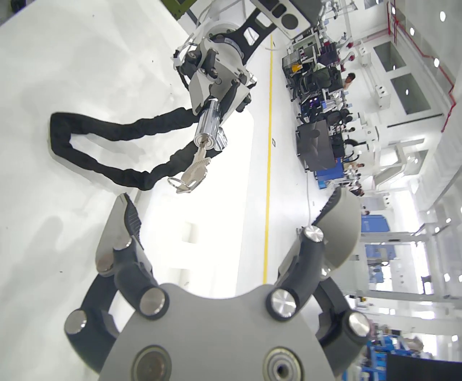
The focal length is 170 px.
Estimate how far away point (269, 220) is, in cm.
221.3
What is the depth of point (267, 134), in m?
2.682
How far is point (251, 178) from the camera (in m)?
2.023
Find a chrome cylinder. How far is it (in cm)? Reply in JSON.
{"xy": [209, 119], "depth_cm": 15.5}
